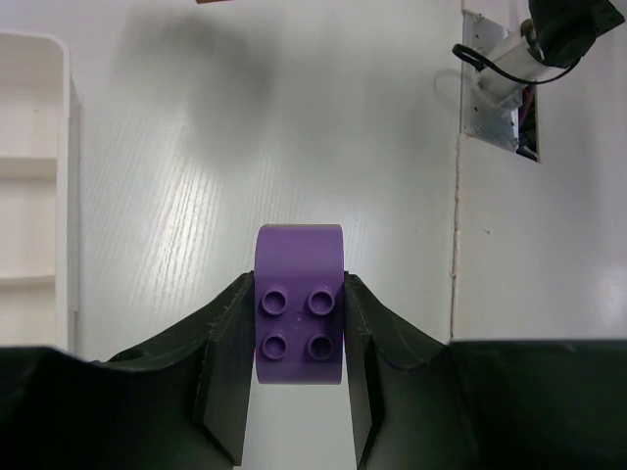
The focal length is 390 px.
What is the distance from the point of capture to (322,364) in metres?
0.138

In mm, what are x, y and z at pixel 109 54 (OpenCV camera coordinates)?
(-192, -168, 352)

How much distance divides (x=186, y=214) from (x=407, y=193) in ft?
0.772

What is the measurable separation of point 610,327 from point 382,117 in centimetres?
39.3

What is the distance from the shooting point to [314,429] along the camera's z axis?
0.335 metres

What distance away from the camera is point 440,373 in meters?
0.042

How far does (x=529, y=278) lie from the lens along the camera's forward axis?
455mm

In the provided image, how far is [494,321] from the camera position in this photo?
423mm

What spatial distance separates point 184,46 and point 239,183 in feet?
0.497

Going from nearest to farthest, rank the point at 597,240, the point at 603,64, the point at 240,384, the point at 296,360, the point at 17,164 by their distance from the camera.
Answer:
the point at 240,384
the point at 296,360
the point at 17,164
the point at 597,240
the point at 603,64

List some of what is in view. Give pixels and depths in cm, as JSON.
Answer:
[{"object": "counter", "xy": [197, 176], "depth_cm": 35.3}, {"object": "table", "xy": [197, 147], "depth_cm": 35.9}, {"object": "single purple brick", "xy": [298, 319], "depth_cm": 13.5}]

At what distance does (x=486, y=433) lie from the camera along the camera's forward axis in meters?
0.033

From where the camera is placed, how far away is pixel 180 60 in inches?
14.74

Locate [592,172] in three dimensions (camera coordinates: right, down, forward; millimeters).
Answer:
(396, -90, 547)

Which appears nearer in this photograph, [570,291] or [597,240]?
[570,291]

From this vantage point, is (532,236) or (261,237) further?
(532,236)

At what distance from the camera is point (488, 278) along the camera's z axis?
0.435 metres

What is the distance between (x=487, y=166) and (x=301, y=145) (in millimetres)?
242
